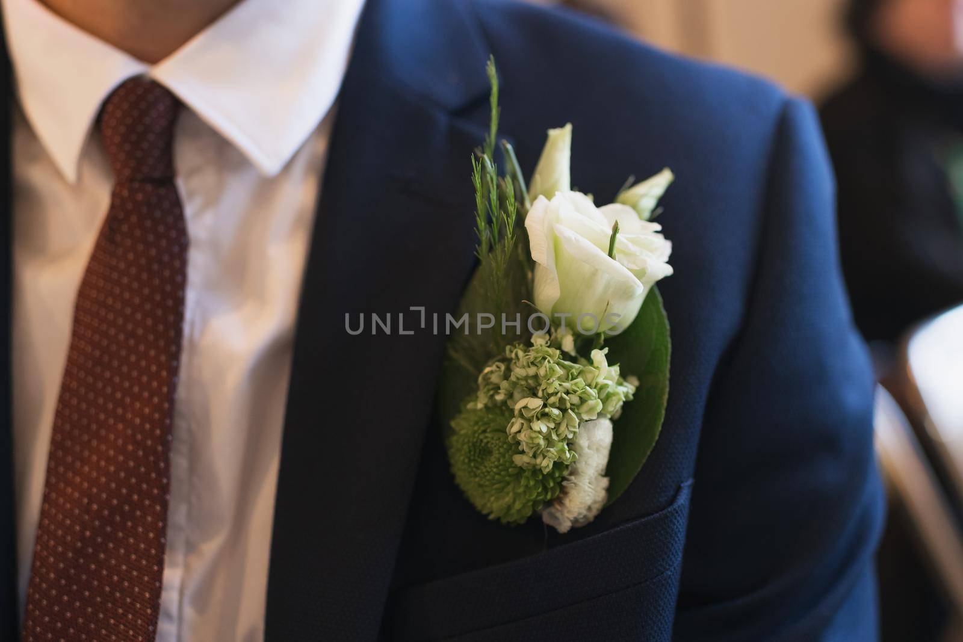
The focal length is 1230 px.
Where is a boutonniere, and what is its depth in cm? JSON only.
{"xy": [555, 341], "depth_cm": 44.6}
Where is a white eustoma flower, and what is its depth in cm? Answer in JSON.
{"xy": [590, 265], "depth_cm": 41.6}
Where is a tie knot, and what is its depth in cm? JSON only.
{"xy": [139, 130], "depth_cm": 53.7}
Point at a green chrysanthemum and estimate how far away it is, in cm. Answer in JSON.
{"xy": [497, 467], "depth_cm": 45.3}
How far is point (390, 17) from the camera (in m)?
0.55
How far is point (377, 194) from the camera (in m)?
0.53
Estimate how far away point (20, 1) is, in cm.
56.4
